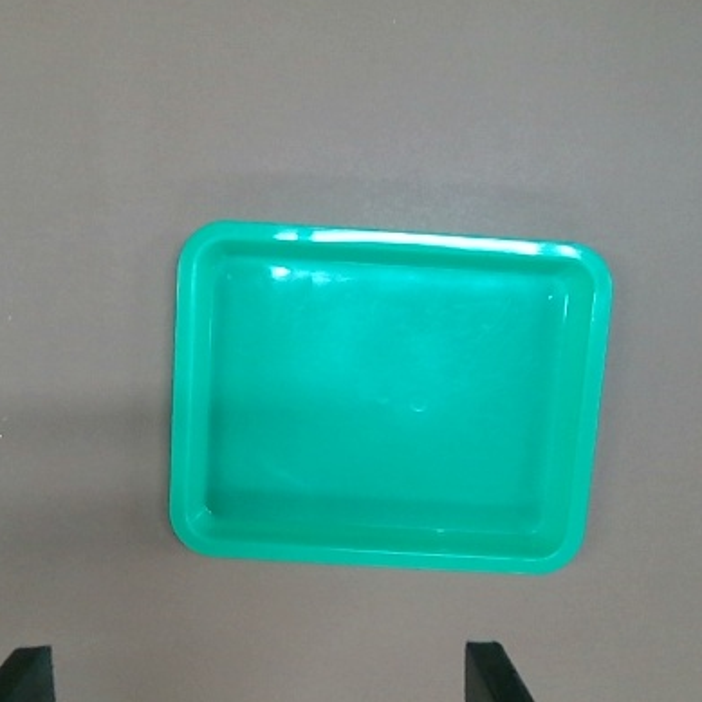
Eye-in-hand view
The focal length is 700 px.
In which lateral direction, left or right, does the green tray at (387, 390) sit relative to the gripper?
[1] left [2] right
[2]
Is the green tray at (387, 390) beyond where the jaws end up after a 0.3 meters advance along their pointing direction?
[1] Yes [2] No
[1]
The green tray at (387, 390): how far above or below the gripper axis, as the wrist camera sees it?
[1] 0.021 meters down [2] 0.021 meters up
[2]
